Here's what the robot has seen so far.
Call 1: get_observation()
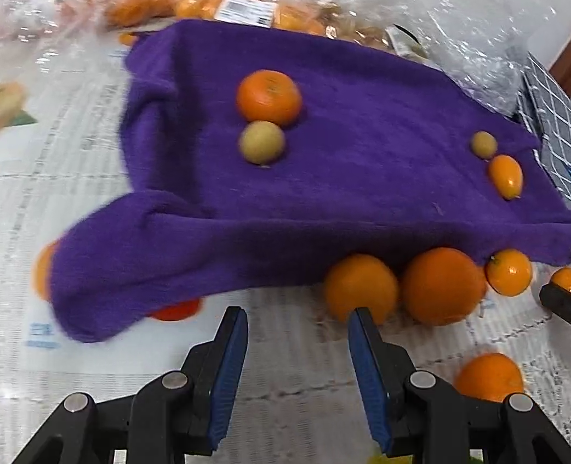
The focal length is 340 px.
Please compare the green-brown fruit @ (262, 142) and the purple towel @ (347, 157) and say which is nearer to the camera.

green-brown fruit

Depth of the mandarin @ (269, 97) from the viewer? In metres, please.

0.196

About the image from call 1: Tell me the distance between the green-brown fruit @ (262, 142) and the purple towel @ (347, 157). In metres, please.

0.066

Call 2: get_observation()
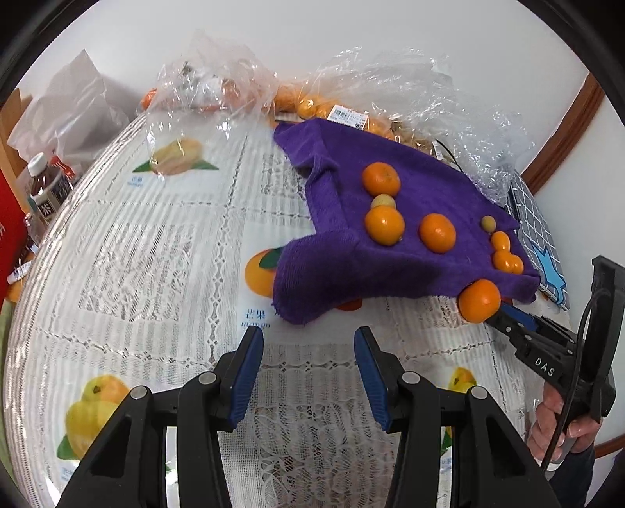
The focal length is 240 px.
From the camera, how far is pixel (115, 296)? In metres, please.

0.117

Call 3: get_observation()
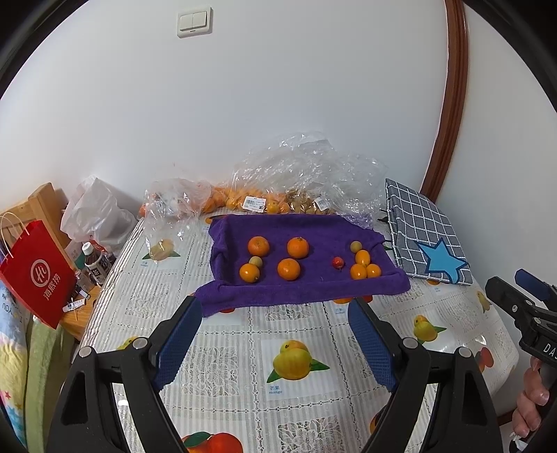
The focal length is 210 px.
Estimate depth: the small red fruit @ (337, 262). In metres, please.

0.398

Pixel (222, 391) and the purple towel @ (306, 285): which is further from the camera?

purple towel @ (306, 285)

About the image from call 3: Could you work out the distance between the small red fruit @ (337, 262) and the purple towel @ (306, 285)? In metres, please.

0.101

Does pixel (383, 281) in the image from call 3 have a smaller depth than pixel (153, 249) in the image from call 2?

no

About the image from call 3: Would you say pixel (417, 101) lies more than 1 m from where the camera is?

no

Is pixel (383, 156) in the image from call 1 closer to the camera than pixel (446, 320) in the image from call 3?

yes

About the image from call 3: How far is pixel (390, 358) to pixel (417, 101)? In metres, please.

0.756

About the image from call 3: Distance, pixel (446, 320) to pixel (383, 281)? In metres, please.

0.173

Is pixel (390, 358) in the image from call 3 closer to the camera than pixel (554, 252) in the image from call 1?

yes

